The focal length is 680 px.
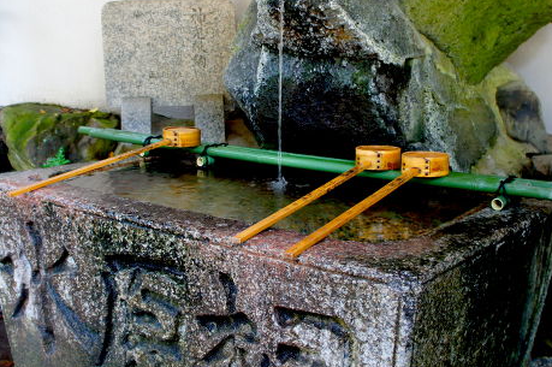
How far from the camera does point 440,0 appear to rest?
3496 millimetres

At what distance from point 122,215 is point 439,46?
77.9 inches

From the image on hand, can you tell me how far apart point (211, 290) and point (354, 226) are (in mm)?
524

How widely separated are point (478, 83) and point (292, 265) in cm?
235

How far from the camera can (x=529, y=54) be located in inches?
186

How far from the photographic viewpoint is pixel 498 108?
13.7 ft

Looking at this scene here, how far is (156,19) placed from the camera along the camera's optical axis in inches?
175

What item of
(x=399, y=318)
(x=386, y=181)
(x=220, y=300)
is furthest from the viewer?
(x=386, y=181)

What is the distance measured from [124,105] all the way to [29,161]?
780mm

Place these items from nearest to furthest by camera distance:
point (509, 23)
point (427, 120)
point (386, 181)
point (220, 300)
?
point (220, 300), point (386, 181), point (427, 120), point (509, 23)

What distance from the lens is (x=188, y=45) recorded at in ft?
14.6

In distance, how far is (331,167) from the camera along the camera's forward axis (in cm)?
272

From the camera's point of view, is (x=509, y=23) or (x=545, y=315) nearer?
(x=545, y=315)

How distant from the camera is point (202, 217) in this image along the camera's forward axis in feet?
7.95

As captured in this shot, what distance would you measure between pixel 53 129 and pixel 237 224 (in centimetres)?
276

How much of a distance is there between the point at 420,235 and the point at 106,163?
5.35 ft

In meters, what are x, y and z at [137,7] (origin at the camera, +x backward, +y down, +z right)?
(-4.44, -1.16, -0.91)

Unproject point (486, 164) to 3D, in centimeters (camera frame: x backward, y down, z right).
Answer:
(-370, -11, 115)

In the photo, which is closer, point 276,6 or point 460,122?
point 276,6

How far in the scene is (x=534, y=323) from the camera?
104 inches

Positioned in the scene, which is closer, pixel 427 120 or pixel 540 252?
pixel 540 252

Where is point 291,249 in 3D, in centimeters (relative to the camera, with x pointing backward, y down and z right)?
(-205, 20, 5)

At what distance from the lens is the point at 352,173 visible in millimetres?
2586
